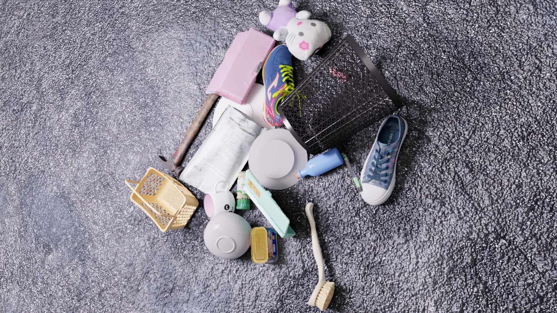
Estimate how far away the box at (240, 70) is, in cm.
121.7
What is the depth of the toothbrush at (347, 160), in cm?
103.5
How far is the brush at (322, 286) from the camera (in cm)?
102.3
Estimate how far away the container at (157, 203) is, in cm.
120.2
